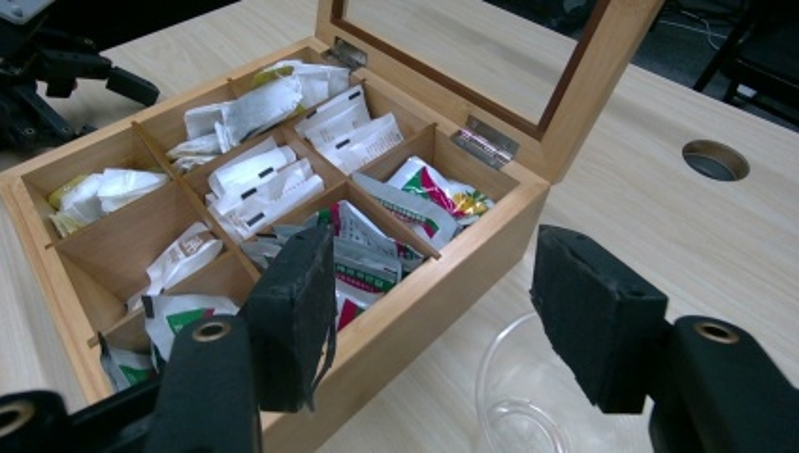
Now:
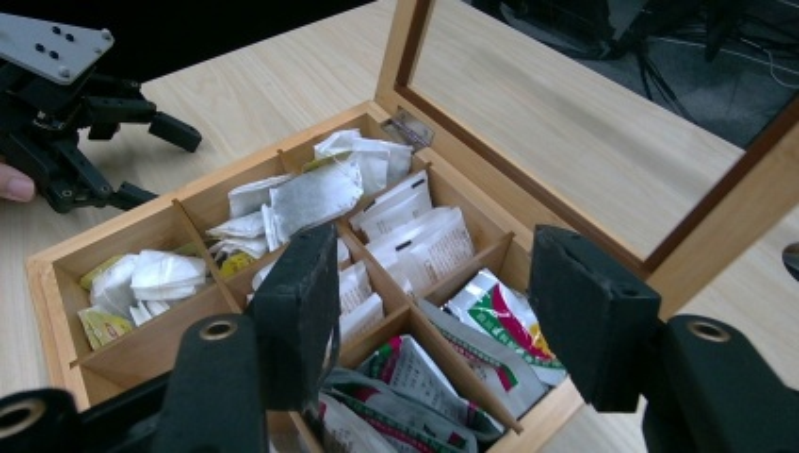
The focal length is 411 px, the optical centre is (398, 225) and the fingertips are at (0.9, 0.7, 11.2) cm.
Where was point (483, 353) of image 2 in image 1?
[410, 212]
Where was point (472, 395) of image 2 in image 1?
[397, 234]
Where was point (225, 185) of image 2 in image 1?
[180, 110]
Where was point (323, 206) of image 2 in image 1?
[268, 111]
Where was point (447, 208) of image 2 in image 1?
[382, 117]
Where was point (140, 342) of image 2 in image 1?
[109, 232]
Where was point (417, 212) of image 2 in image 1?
[356, 123]
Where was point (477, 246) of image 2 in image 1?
[406, 137]
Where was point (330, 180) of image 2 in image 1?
[274, 91]
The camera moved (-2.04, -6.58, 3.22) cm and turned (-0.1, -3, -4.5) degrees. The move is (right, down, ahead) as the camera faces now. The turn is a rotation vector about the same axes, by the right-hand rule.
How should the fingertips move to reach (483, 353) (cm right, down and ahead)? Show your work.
In image 1: (410, 212)
Lens distortion: small
Without the rotation = (410, 212) rotated by (0.1, 3, 4.5) degrees = (433, 213)
Shift in y = 213 − 353 = -140 px
Pixels from centre = 213 − 225 = -12 px
Depth = (focal length × move down − pixels from centre × move ahead) / shift = (411 × (-6.58) − (-12) × 3.22) / (-140) = (-2704.38 − (-38.64)) / (-140) = -2665.74 / (-140) = 19.0 cm
Right of the camera = (x − centre x) × depth / focal length = (483 − 398) × 19.0 / 411 = 3.9 cm
Down from the camera = (y − centre y) × depth / focal length = (353 − 225) × 19.0 / 411 = 5.9 cm
Offset = (right, down, depth) − fingertips = (3.9, 5.9, 19.0) − (0.9, 0.7, 11.2) = (3.0, 5.2, 7.8) cm
Between the fingers? no
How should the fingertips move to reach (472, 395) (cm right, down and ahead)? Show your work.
In image 1: (397, 234)
Lens distortion: small
Without the rotation = (397, 234) rotated by (0.1, 3, 4.5) degrees = (418, 234)
Shift in y = 234 − 395 = -161 px
Pixels from centre = 234 − 225 = 9 px
Depth = (focal length × move down − pixels from centre × move ahead) / shift = (411 × (-6.58) − 9 × 3.22) / (-161) = (-2704.38 − 28.98) / (-161) = -2733.36 / (-161) = 17.0 cm
Right of the camera = (x − centre x) × depth / focal length = (472 − 398) × 17.0 / 411 = 3.1 cm
Down from the camera = (y − centre y) × depth / focal length = (395 − 225) × 17.0 / 411 = 7.0 cm
Offset = (right, down, depth) − fingertips = (3.1, 7.0, 17.0) − (0.9, 0.7, 11.2) = (2.2, 6.3, 5.8) cm
Between the fingers? no
